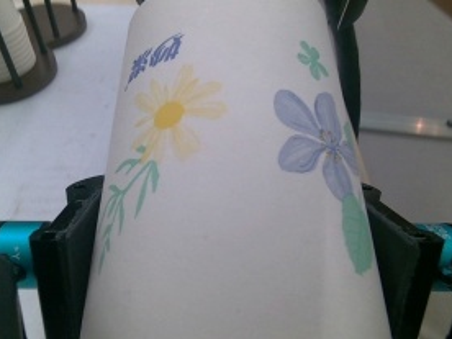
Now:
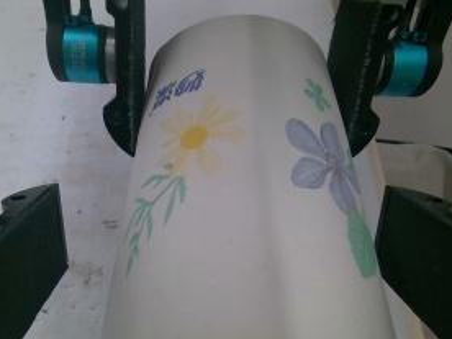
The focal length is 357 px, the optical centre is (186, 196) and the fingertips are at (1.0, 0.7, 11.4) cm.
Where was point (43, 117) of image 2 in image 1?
[94, 165]
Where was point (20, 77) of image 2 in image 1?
[83, 135]
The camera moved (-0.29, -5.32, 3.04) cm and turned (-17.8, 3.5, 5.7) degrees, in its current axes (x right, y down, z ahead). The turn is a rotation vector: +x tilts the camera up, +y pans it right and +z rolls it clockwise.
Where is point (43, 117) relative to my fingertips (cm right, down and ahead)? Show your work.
Match in image 1: (94, 165)
Lens distortion: small
Without the rotation = (94, 165) rotated by (17.8, -3.5, -5.7) degrees = (53, 56)
Shift in y = 56 - 117 = -61 px
Pixels from centre = 56 - 196 = -140 px
Depth = (focal length * move down - pixels from centre * move ahead) / shift = (357 * (-5.32) - (-140) * 3.04) / (-61) = (-1899.24 - (-425.6)) / (-61) = -1473.64 / (-61) = 24.2 cm
Right of the camera: about -9.8 cm
Down from the camera: about -5.4 cm
Offset = (right, down, depth) - fingertips = (-9.8, -5.4, 24.2) - (1.0, 0.7, 11.4) = (-10.8, -6.1, 12.8) cm
Would closing now pinch that exact spot? no
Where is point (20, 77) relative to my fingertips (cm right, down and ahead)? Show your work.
Match in image 1: (83, 135)
Lens distortion: small
Without the rotation = (83, 135) rotated by (17.8, -3.5, -5.7) degrees = (34, 21)
Shift in y = 21 - 77 = -56 px
Pixels from centre = 21 - 196 = -175 px
Depth = (focal length * move down - pixels from centre * move ahead) / shift = (357 * (-5.32) - (-175) * 3.04) / (-56) = (-1899.24 - (-532)) / (-56) = -1367.24 / (-56) = 24.4 cm
Right of the camera = (x - centre x) * depth / focal length = (20 - 186) * 24.4 / 357 = -11.3 cm
Down from the camera = (y - centre y) * depth / focal length = (77 - 196) * 24.4 / 357 = -8.1 cm
Offset = (right, down, depth) - fingertips = (-11.3, -8.1, 24.4) - (1.0, 0.7, 11.4) = (-12.3, -8.8, 13.0) cm
Would closing now pinch that exact spot? no
